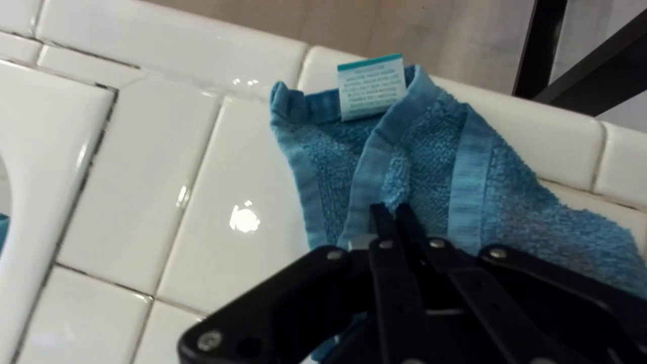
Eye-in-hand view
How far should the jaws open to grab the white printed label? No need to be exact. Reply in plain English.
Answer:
Maybe 32 millimeters.
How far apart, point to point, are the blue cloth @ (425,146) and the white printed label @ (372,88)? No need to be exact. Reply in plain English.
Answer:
Looks like 38 millimeters.
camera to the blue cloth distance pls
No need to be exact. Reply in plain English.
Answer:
Roughly 173 millimeters from the viewpoint.
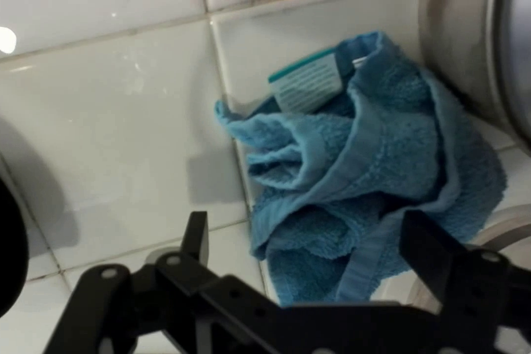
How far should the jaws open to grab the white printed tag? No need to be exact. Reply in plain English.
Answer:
Maybe 34 millimeters.
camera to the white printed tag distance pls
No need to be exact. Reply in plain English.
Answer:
Roughly 175 millimeters from the viewpoint.
